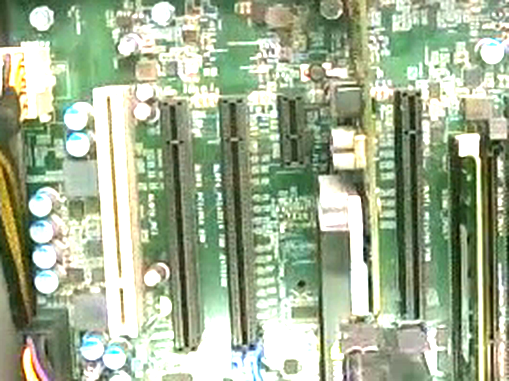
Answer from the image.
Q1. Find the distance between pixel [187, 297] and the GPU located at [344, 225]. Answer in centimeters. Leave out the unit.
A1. 9.4

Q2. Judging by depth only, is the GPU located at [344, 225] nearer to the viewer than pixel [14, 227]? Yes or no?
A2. yes

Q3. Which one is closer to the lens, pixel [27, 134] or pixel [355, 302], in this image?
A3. pixel [355, 302]

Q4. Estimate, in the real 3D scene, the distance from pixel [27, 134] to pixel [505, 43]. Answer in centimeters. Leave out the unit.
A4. 17.2

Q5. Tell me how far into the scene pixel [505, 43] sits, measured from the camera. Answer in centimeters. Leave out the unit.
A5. 25.5

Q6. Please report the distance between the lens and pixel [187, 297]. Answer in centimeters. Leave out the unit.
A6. 27.6

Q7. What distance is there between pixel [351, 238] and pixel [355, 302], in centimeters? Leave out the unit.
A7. 1.7

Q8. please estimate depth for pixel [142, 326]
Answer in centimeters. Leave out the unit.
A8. 28.2

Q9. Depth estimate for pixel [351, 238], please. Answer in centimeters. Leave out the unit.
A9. 19.9

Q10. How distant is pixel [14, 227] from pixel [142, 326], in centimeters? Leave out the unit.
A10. 5.7

